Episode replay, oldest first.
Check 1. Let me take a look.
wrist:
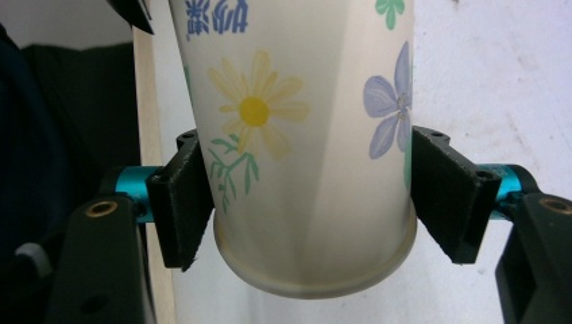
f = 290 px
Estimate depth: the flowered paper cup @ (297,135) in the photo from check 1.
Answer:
~2.7in
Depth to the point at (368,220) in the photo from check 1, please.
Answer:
~3.1in
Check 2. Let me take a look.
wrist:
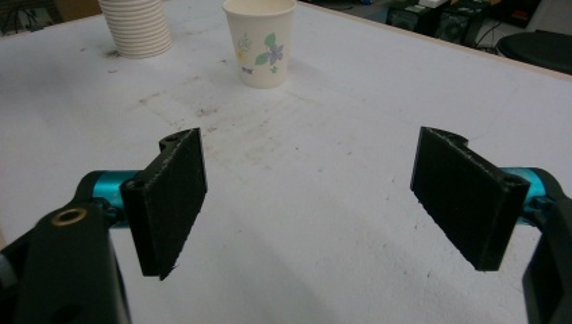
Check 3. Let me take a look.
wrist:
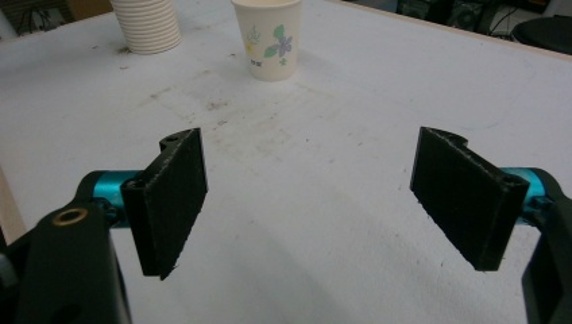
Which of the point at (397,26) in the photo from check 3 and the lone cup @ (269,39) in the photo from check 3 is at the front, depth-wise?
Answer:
The lone cup @ (269,39) in the photo from check 3
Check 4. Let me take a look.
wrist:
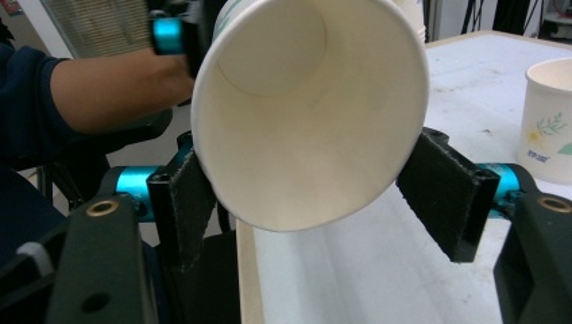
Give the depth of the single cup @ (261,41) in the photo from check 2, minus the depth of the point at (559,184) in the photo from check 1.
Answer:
2.8in
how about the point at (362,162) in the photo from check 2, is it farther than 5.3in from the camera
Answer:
Yes
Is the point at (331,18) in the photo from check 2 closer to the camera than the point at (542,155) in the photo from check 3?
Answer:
No
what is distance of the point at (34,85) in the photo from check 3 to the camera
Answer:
~13.4in
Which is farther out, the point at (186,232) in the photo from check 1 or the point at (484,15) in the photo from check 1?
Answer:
The point at (484,15) in the photo from check 1
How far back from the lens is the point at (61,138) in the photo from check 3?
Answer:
~10.6in
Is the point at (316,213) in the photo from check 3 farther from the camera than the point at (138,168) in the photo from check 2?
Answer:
No
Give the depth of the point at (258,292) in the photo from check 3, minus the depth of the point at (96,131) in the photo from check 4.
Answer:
-7.5in
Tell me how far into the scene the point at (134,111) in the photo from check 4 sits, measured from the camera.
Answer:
~12.9in
